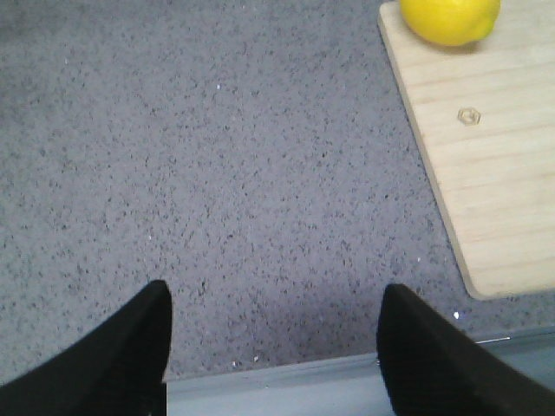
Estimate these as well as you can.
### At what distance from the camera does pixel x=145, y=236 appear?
about 33.9 cm

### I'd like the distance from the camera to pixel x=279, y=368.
about 28.8 cm

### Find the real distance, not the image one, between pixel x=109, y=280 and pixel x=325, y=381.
about 17.4 cm

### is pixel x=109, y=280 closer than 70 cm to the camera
yes

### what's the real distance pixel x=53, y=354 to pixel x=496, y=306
about 31.0 cm

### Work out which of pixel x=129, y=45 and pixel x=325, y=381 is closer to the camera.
pixel x=325, y=381

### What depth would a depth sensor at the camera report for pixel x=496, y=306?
about 29.2 cm

